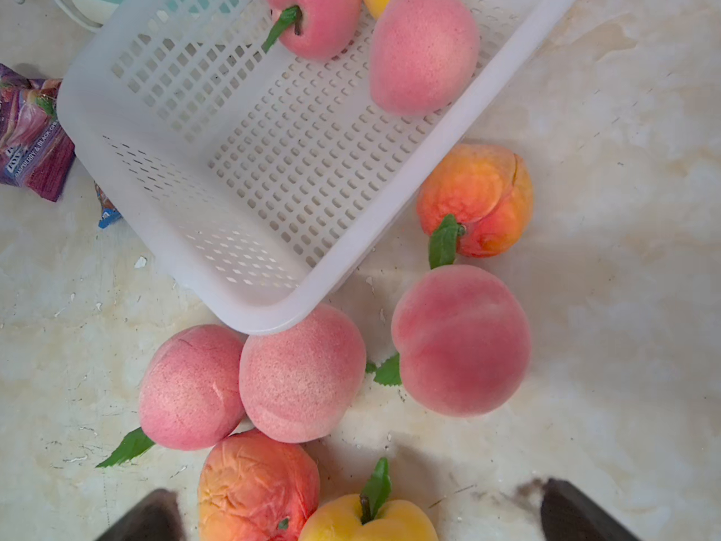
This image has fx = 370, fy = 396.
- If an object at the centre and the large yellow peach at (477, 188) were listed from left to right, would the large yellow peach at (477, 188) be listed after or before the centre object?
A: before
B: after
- B
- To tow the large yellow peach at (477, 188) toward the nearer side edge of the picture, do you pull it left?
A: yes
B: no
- B
